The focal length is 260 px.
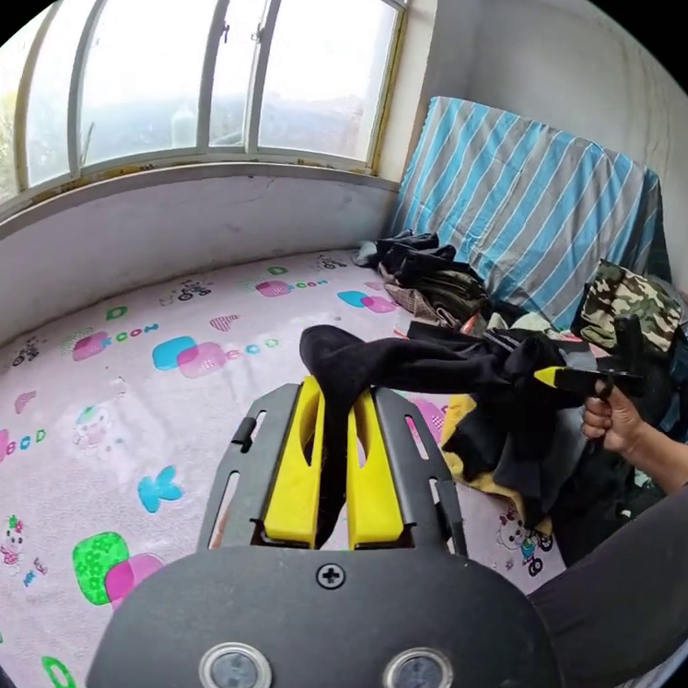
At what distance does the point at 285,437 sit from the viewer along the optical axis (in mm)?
85

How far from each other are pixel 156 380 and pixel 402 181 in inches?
60.46

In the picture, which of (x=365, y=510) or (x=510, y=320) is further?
(x=510, y=320)

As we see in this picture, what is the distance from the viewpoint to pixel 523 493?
360 mm

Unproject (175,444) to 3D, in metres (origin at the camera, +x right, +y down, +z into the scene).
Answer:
(-0.321, 0.184, 0.399)

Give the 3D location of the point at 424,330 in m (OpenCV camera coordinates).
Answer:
(0.261, -0.049, 0.825)

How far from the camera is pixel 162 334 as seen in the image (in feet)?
2.072

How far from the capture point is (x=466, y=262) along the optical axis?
44.67 inches

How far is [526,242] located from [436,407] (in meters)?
0.841

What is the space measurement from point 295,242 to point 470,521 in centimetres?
126.0

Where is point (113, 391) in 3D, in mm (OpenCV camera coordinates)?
(-541, 95, 448)

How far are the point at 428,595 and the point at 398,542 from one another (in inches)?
0.81

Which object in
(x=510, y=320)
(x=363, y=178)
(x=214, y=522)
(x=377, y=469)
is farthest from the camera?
(x=363, y=178)

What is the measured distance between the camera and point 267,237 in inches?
43.05

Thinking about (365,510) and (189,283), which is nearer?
(365,510)

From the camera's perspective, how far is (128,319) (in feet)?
2.165

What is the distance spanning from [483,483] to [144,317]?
1.032 meters

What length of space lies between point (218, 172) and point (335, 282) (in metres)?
0.637

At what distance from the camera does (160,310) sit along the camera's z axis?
2.359 feet

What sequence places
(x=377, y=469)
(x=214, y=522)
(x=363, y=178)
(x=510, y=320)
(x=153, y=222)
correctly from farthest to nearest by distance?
(x=363, y=178) → (x=510, y=320) → (x=153, y=222) → (x=377, y=469) → (x=214, y=522)

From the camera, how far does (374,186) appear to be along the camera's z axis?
4.230ft

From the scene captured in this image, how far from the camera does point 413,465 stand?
77 mm

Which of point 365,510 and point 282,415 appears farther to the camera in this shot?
point 282,415
